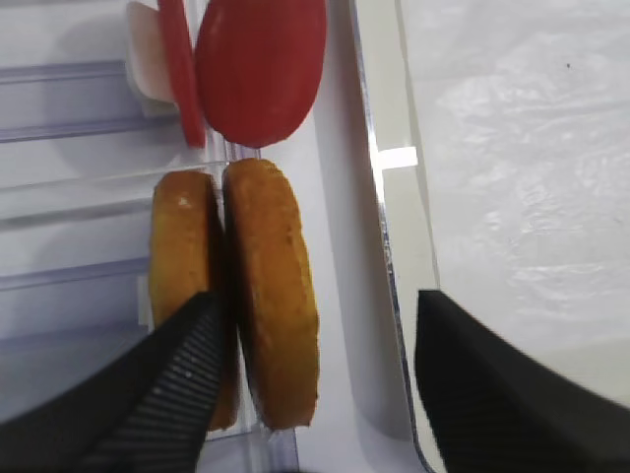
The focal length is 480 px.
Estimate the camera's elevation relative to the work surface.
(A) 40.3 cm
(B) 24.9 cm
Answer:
B
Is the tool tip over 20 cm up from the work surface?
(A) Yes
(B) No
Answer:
B
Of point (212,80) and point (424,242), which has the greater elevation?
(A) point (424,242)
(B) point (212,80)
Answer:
B
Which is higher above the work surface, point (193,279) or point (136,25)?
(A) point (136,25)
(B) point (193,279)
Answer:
B
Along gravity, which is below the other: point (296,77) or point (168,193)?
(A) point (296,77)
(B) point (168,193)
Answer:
A
